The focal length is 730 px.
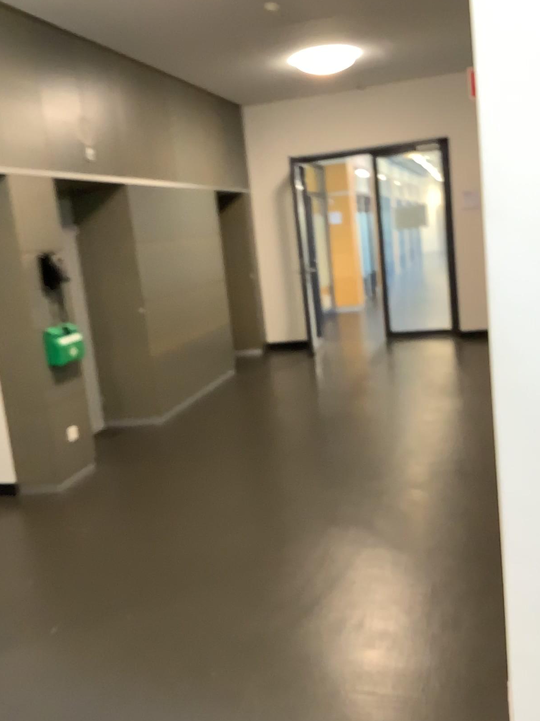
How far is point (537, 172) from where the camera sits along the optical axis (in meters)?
1.69

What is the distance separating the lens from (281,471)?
4.70 m

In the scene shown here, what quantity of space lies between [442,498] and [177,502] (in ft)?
5.14

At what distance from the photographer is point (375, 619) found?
9.42 feet

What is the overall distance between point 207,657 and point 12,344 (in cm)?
268

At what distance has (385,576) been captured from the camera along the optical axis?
3201 mm

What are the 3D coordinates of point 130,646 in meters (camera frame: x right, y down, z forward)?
(-0.55, 1.12, 2.89)

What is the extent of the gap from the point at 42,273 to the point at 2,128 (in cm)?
94

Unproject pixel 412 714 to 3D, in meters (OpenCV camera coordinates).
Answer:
(0.45, 1.12, 2.32)

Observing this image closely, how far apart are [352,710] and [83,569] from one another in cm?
173

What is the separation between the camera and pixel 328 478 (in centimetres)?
446

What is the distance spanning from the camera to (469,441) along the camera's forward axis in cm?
481

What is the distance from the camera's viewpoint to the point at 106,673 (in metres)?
2.73

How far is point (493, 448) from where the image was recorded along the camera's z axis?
1.88 m

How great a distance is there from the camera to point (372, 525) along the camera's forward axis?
3729 millimetres

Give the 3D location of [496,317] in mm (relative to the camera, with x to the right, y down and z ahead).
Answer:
(561, -107, 1784)

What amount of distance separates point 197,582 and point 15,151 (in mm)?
2839

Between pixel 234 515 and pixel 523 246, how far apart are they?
274 cm
